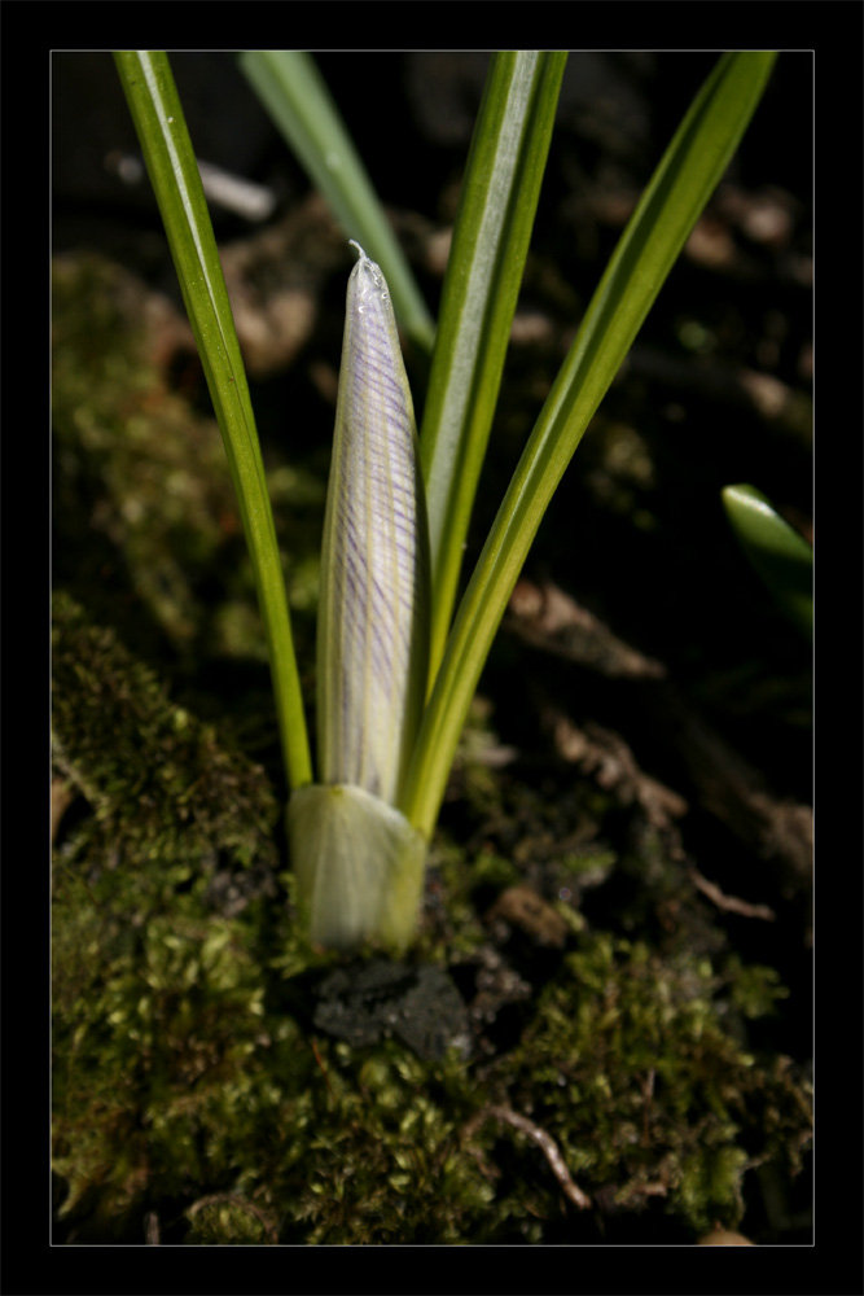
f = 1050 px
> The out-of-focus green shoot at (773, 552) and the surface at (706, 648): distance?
34 millimeters
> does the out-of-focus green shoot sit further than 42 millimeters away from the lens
yes
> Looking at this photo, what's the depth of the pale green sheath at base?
82 millimeters
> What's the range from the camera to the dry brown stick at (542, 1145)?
80 millimeters
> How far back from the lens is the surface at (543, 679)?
108 millimeters
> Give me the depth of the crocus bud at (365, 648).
75 millimeters
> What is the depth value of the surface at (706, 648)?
113 millimeters
